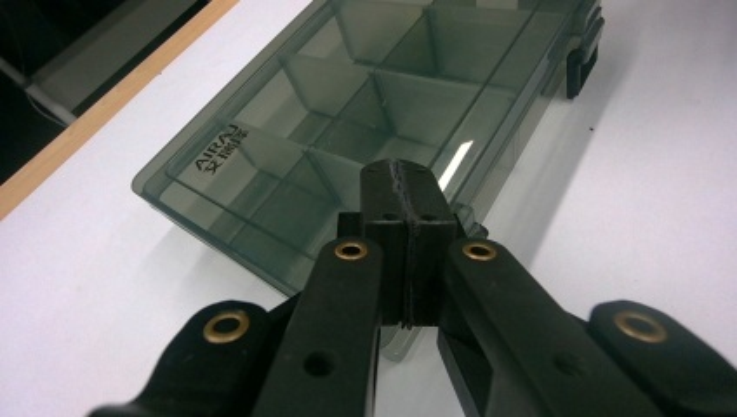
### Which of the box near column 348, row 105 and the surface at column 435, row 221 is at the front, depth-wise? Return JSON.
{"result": "surface at column 435, row 221"}

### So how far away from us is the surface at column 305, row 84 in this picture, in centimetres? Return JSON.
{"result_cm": 20}

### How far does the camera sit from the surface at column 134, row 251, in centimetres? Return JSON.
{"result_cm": 21}

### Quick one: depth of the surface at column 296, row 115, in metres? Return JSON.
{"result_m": 0.22}

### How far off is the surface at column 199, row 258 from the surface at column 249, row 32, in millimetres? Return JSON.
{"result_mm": 214}

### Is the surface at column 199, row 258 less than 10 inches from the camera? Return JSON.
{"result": true}

